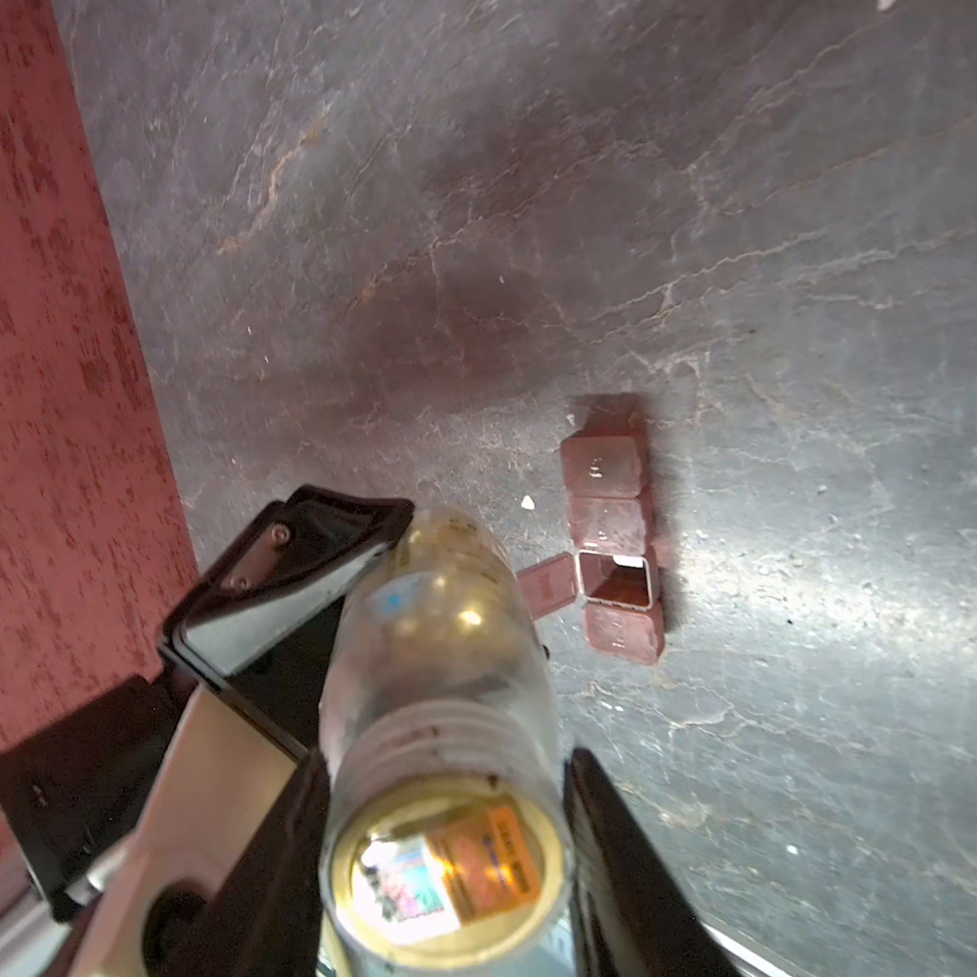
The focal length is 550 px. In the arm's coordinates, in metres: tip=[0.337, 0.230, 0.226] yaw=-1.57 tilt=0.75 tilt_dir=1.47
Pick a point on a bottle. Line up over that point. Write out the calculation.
Bottle: at (449, 839)
Where the gripper would land: (432, 788)
Gap right in the picture ≈ 0.011 m
Gap up in the picture ≈ 0.005 m (measured parallel to the ground, though from here the point appears below the landing spot)
Picture right, in the arm's axes = (cos(yaw), sin(yaw)) = (cos(-1.57), sin(-1.57)) = (0.001, -1.000)
Picture up, in the arm's axes = (-sin(yaw), cos(yaw)) = (1.000, 0.001)
Move = gap right × picture right + gap up × picture up = 0.011 × (0.001, -1.000) + 0.005 × (1.000, 0.001) = (0.005, -0.011) m
New position = tip + move = (0.337, 0.230) + (0.005, -0.011) = (0.342, 0.219) m
Distance to move = √(0.005² + (-0.011)²) = 0.012 m
Lined up before the move (within 0.02 m)? 0.012 < 0.02, so yes
